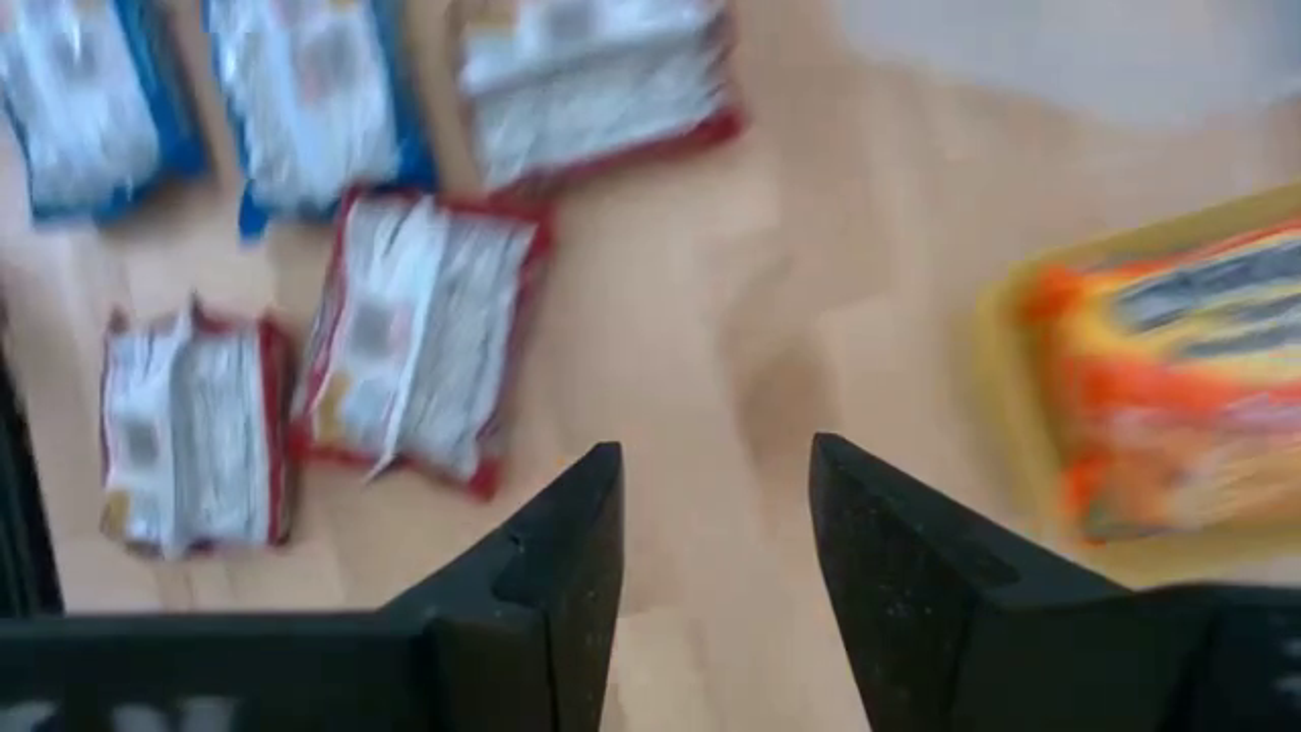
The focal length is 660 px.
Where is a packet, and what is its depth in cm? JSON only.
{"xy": [196, 367], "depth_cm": 35.1}
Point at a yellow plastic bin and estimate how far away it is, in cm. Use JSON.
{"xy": [1175, 558], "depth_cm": 25.4}
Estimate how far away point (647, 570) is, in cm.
33.9
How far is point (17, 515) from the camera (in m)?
0.413
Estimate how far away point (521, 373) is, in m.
0.354
